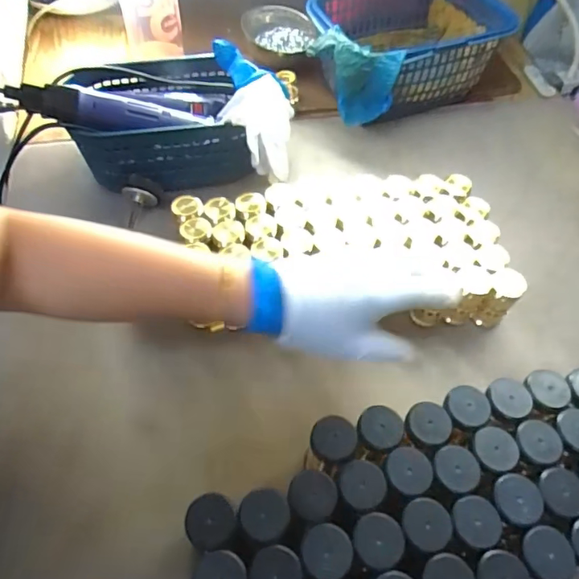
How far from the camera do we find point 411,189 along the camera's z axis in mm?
532

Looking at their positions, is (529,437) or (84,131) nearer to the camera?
(529,437)

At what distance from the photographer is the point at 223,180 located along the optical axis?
588 mm

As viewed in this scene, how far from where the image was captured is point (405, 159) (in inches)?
25.44

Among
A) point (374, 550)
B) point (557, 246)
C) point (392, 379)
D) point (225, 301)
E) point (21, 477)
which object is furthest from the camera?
point (557, 246)

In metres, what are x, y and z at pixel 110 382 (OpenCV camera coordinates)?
(-0.164, 0.085, 0.452)

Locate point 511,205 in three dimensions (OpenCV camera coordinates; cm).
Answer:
(26.8, -10.2, 59.6)

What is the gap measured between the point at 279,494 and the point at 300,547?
3.6cm

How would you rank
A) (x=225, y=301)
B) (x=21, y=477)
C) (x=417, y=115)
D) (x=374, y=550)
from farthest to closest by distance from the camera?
1. (x=417, y=115)
2. (x=21, y=477)
3. (x=225, y=301)
4. (x=374, y=550)

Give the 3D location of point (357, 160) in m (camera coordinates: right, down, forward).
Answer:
(0.090, -0.170, 0.650)

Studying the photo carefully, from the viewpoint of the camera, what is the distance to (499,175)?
2.034ft

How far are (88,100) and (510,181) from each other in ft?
1.634

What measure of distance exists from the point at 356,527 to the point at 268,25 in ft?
2.189

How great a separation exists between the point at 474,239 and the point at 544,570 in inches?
11.68

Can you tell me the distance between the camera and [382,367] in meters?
0.477

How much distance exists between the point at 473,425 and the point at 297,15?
2.079 feet

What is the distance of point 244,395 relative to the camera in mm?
467

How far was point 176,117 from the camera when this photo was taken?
0.542m

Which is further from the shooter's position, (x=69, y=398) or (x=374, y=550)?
(x=69, y=398)

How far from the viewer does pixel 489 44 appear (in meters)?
0.617

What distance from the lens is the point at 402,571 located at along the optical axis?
31.7 cm

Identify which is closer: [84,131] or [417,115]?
[84,131]

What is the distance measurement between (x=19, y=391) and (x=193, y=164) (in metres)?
0.295
